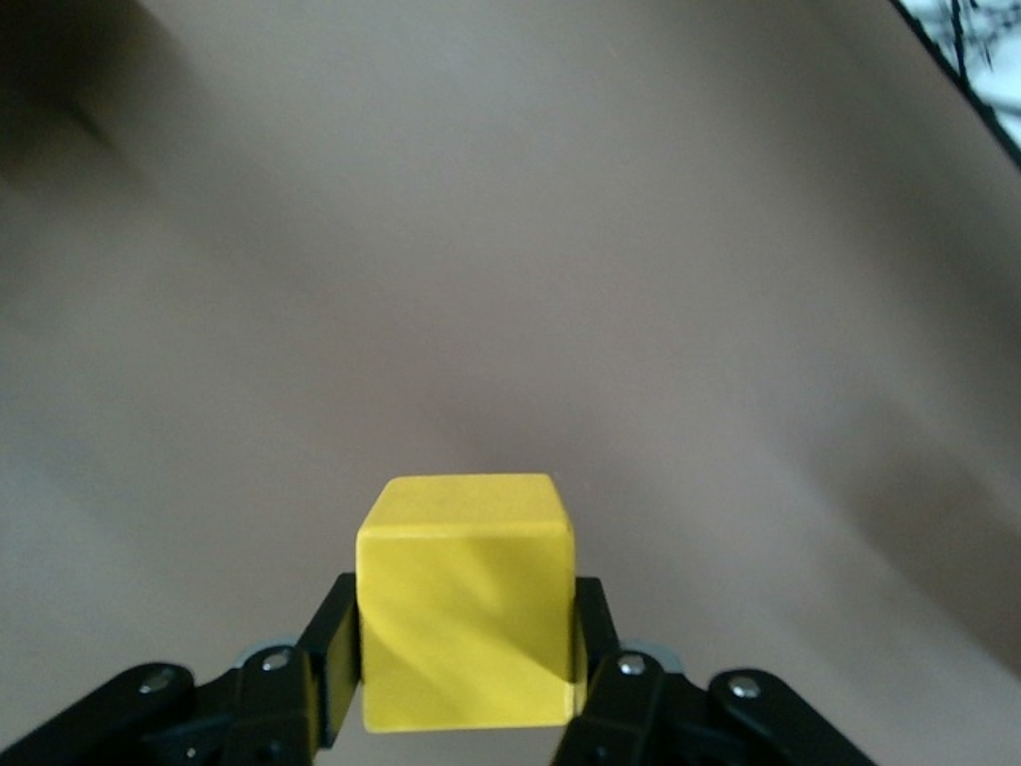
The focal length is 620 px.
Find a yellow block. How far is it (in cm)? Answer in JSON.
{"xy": [466, 557], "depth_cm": 13.9}
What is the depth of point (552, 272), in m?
0.491
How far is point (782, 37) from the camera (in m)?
0.451
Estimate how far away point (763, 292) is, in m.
0.489
